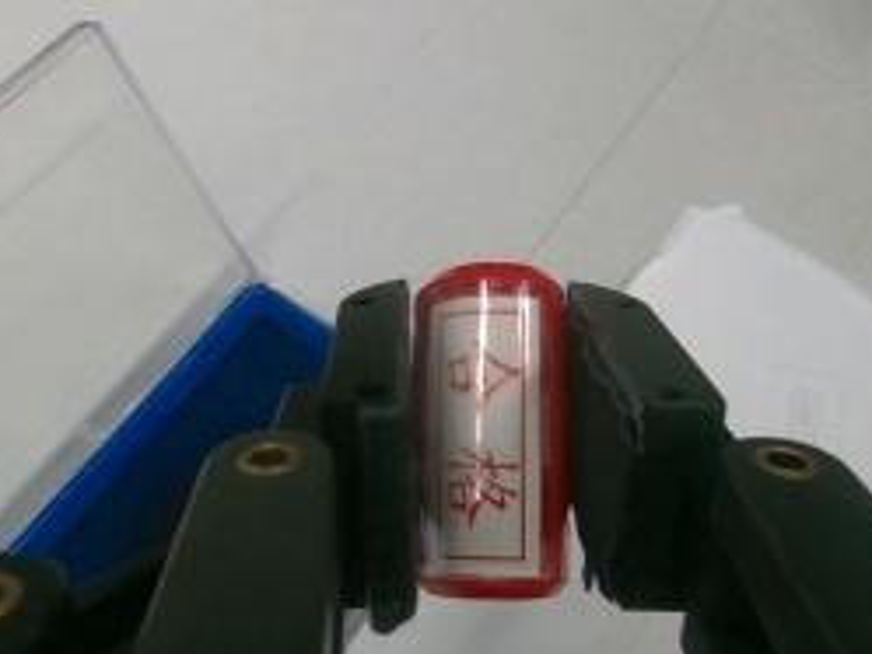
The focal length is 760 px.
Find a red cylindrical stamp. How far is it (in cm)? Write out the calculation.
Pixel: (488, 309)
Endpoints: (490, 264), (490, 596)
Span in pixels = 596 - 264 = 332 px
Physical span ≈ 4.7 cm
Distance from the camera = focal length · physical span / span in pixels = 760 · 4.7 / 332 = 10.8 cm
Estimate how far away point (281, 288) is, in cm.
24.9
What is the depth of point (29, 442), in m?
0.226
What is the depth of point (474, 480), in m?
0.104
